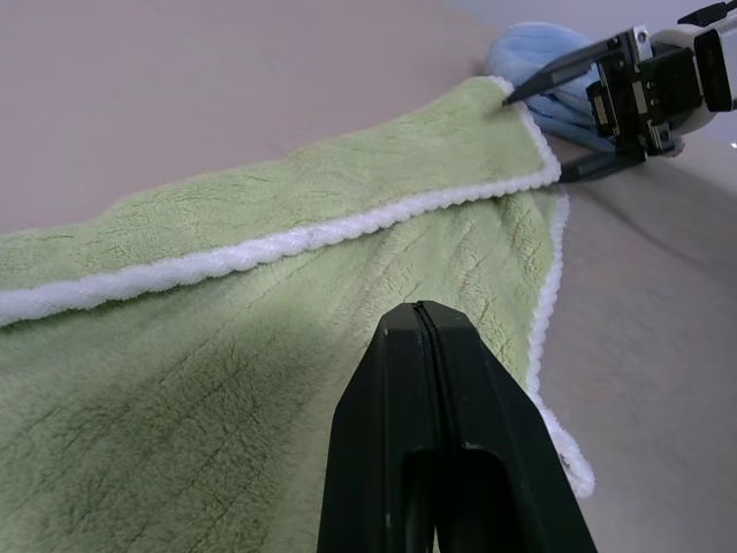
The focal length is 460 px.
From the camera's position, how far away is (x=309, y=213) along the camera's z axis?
17.0 centimetres

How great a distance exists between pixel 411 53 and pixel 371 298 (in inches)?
11.61

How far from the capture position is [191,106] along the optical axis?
0.222m

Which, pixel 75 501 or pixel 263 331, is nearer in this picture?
pixel 75 501

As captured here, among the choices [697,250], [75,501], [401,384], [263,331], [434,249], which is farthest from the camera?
[697,250]

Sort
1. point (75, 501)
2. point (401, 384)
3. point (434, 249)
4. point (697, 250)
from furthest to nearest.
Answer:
point (697, 250) > point (434, 249) > point (75, 501) > point (401, 384)

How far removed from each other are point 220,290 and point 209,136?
102 mm

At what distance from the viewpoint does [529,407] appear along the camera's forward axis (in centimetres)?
6.5

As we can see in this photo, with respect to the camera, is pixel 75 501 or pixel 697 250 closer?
pixel 75 501

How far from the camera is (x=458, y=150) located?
24.6 centimetres

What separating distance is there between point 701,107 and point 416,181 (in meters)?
0.174

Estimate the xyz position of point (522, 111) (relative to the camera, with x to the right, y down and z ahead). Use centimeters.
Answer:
(9.4, -10.2, 27.6)

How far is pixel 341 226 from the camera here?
0.561ft

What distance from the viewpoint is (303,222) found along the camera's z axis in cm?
16.6

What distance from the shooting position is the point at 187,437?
0.109 metres

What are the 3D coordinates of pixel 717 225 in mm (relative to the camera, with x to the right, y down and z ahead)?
(253, -39, 325)

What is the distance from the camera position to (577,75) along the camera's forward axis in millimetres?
272

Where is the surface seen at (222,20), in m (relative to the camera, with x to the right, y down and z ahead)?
(-0.100, -0.177, 0.308)

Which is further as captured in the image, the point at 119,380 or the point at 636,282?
the point at 636,282

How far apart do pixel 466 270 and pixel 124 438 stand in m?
0.133

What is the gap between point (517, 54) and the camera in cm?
36.2

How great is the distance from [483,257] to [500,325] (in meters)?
0.038
